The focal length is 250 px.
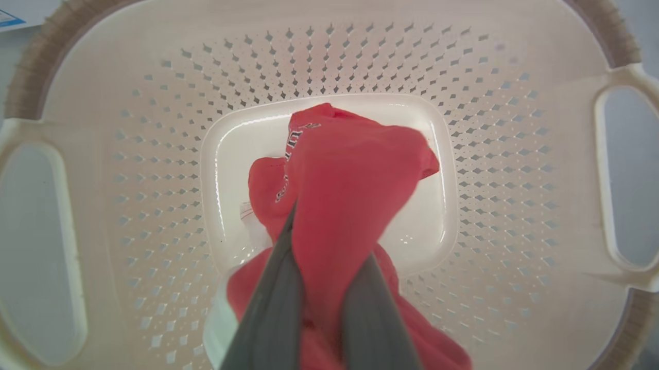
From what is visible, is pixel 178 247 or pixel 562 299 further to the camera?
pixel 178 247

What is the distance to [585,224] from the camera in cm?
15.4

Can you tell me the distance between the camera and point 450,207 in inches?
10.78

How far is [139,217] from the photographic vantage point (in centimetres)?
17.3

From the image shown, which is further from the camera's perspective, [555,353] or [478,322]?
[478,322]

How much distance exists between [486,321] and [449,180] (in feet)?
0.45

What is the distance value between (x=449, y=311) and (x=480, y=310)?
0.96 inches

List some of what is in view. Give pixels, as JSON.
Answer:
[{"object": "red garment", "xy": [355, 169]}, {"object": "basket", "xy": [360, 57]}]

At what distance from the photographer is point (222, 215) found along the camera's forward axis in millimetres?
266

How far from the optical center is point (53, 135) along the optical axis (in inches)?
4.60

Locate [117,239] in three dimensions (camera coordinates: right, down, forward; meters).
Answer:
(-0.130, 0.038, 0.154)

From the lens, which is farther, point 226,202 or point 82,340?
point 226,202

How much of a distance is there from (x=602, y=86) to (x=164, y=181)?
0.30 m

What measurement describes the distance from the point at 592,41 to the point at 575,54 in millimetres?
10

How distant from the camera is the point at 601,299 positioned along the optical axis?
13.9 cm

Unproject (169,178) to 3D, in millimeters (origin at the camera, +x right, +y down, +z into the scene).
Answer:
(-128, 0, 205)

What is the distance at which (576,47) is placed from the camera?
0.452ft

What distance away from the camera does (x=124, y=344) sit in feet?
0.46
